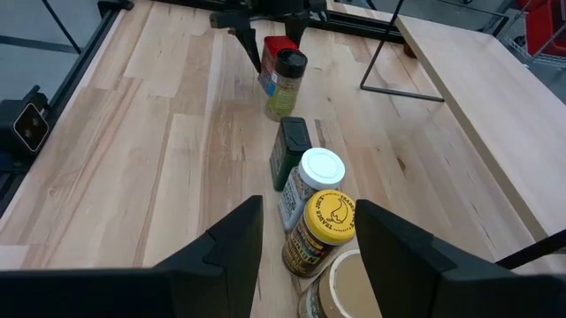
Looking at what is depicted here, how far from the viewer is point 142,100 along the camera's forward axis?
0.429m

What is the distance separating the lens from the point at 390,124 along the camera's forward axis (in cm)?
52.4

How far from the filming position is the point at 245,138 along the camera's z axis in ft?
1.395

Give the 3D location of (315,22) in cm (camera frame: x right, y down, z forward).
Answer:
(7.7, -34.0, 69.4)

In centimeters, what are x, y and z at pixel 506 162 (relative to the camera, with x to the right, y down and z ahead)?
(22.0, 0.1, 27.9)

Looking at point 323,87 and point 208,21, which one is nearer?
point 323,87

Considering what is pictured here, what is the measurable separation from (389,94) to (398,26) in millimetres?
151

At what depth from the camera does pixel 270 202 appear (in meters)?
0.366

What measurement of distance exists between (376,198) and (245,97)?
26.5 centimetres

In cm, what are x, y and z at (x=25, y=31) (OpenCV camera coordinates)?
(-141.2, -71.2, 154.8)

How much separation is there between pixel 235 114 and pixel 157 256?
241mm

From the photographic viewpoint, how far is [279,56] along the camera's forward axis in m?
0.391

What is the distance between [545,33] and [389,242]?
3.507m

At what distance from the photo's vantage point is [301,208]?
0.293 meters

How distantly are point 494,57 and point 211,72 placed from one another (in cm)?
46.6

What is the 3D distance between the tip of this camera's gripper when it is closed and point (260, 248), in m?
0.025

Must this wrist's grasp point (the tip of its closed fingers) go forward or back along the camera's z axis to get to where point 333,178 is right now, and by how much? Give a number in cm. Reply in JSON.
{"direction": "forward", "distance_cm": 16.1}

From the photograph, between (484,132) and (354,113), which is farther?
(354,113)

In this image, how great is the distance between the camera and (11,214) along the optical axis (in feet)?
0.953

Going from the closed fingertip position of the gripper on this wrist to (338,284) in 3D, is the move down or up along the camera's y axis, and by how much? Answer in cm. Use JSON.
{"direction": "down", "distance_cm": 7.0}

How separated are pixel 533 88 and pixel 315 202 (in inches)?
15.44

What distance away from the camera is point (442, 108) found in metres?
0.598

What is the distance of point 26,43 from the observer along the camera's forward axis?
1.486m

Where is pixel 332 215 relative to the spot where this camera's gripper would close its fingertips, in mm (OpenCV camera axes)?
(30, 27, 133)

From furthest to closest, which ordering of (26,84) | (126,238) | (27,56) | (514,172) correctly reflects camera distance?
(27,56)
(26,84)
(126,238)
(514,172)

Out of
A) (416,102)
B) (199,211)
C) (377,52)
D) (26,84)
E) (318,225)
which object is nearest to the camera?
(318,225)

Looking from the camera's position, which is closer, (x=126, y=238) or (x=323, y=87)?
(x=126, y=238)
